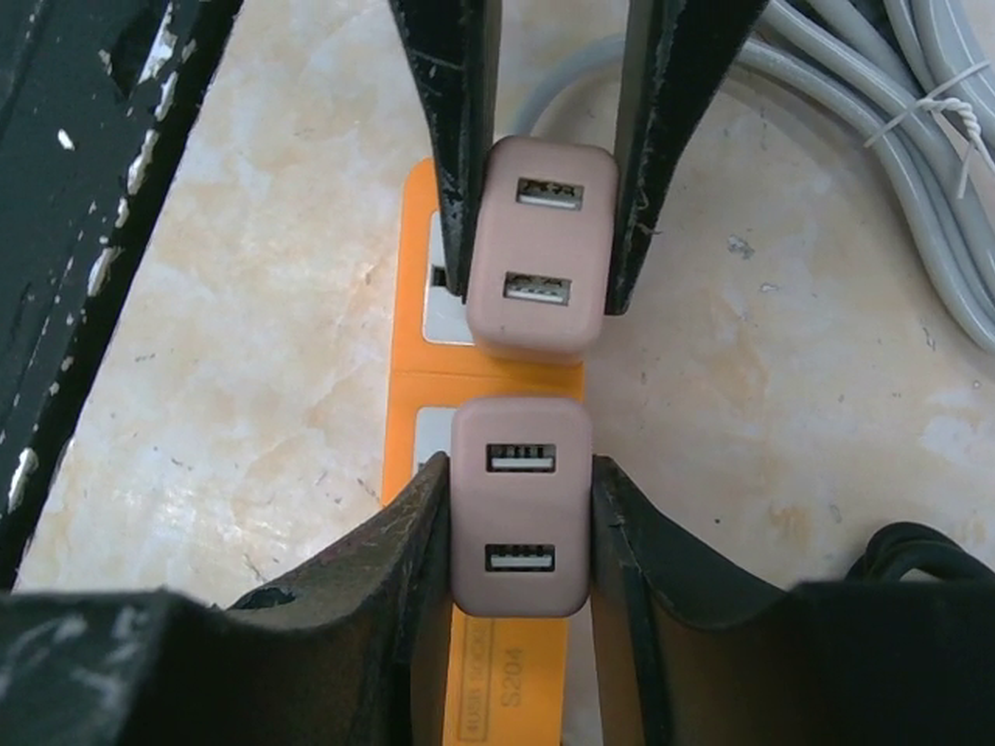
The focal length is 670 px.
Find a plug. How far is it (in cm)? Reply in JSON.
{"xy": [521, 435], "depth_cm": 12.1}
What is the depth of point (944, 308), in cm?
20.6
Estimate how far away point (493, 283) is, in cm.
12.4
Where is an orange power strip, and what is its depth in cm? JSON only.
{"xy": [507, 651], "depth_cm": 16.3}
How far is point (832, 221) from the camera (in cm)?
20.4
